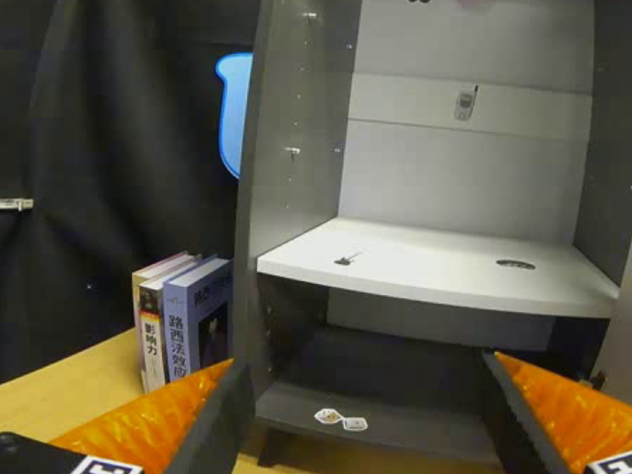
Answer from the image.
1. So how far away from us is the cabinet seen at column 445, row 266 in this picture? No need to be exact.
~44 centimetres
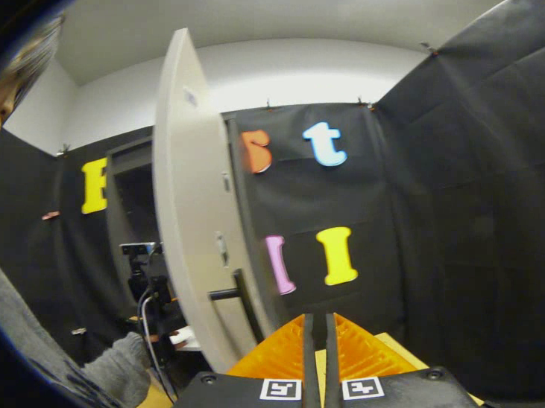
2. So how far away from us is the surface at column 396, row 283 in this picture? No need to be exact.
~100 centimetres
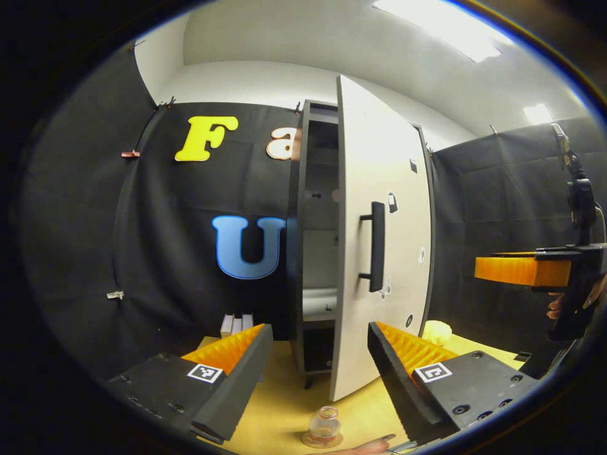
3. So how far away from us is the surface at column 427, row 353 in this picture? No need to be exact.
~8 centimetres
